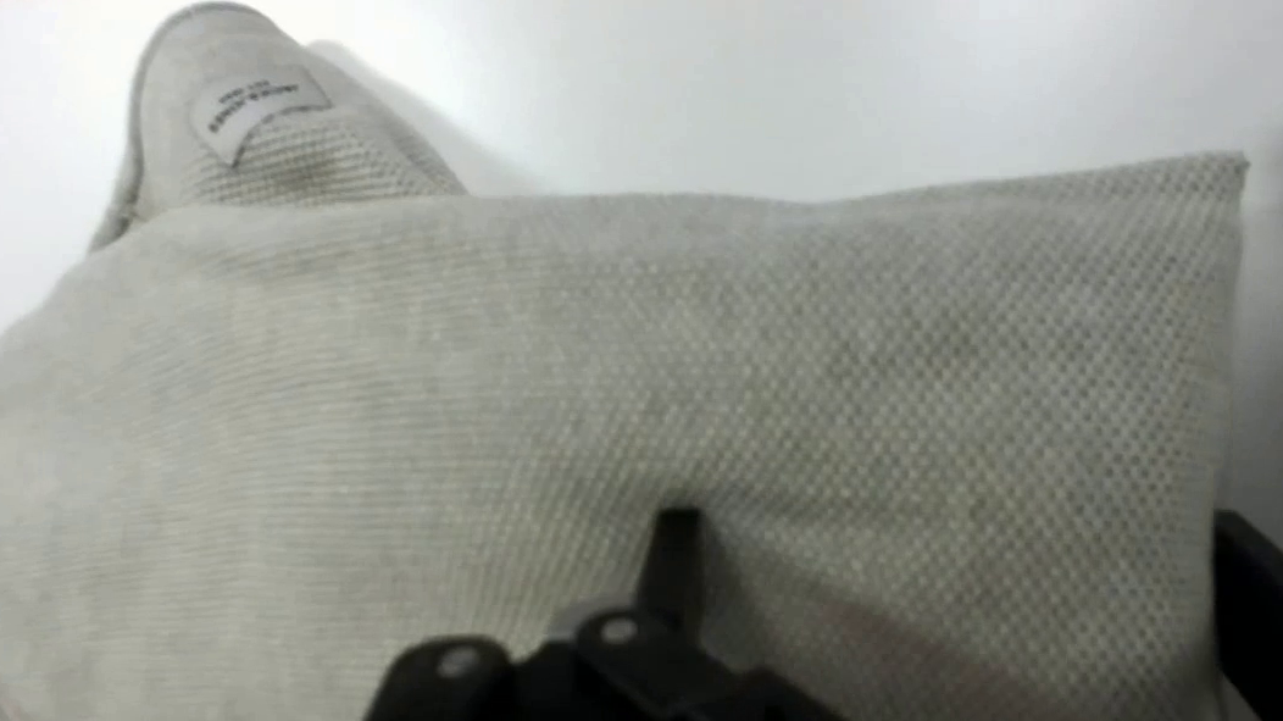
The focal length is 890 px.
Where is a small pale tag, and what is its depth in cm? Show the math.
Position in the image: (242, 101)
Edge pixels: (200, 137), (307, 71)
Apparent size = √((307 - 200)² + (137 - 71)²) = 126 px
Actual size ≈ 2.8 cm
Distance = focal length × actual size / apparent size = 890 × 2.8 / 126 = 19.8 cm
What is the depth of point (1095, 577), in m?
0.137
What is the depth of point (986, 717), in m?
0.143
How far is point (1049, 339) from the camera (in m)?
0.138
